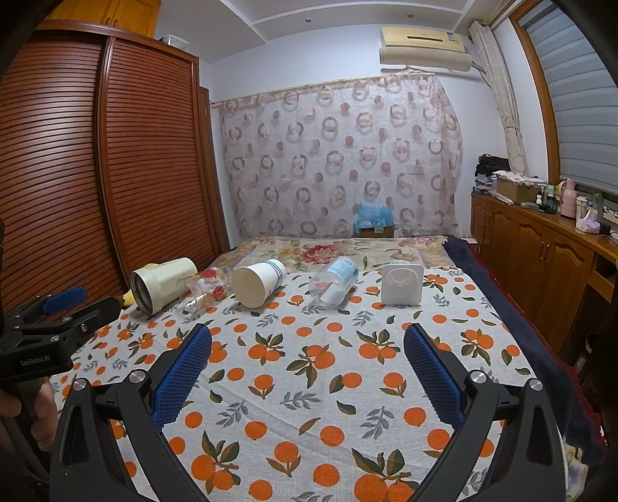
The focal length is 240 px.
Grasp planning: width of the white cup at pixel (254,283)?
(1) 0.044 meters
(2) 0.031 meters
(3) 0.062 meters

3

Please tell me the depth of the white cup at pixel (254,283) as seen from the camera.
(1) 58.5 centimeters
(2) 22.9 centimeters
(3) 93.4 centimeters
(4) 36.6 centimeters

4

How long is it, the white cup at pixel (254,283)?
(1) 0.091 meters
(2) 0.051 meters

1

